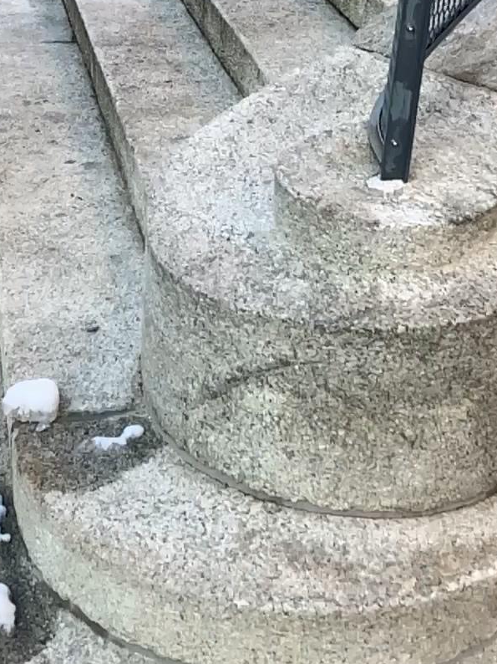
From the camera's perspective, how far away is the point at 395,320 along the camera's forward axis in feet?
6.38

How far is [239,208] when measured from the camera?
7.29ft

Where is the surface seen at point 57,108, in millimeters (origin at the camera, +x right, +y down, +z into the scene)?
(-510, -594, 3497)

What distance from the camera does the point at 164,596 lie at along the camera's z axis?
196 cm

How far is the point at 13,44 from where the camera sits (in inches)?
159

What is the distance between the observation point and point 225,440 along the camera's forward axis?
83.3 inches

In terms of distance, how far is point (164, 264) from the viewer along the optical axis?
2.15 meters

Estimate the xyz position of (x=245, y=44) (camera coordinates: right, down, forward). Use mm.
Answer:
(-10, -736, 3360)

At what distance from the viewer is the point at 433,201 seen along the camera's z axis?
80.6 inches

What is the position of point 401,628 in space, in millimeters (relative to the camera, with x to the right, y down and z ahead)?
(221, 421, 1969)

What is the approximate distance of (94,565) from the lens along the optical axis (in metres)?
2.03

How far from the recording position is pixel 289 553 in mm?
1994
